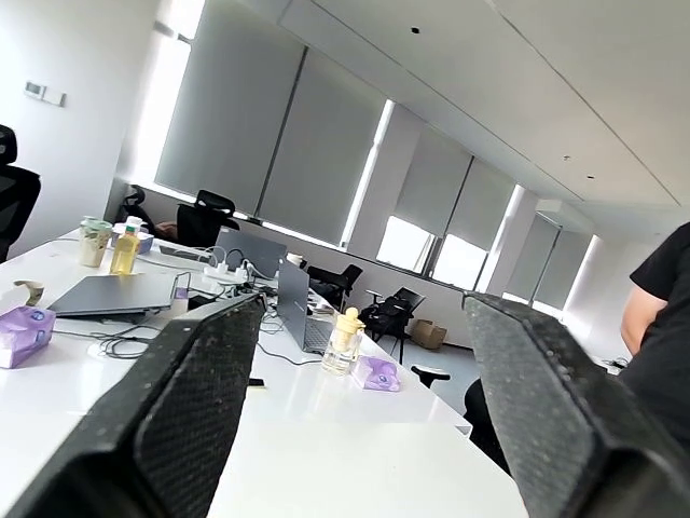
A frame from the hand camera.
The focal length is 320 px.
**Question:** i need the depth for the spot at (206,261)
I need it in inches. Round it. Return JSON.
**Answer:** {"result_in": 65}

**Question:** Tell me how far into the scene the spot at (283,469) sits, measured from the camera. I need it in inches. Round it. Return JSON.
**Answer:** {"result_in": 19}

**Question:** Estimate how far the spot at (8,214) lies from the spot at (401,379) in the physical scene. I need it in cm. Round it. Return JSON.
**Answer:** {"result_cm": 158}

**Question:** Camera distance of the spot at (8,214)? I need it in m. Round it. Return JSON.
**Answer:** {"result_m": 1.23}

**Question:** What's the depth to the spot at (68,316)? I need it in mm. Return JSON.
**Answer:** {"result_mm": 704}

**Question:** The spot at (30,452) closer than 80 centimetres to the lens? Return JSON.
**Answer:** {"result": true}

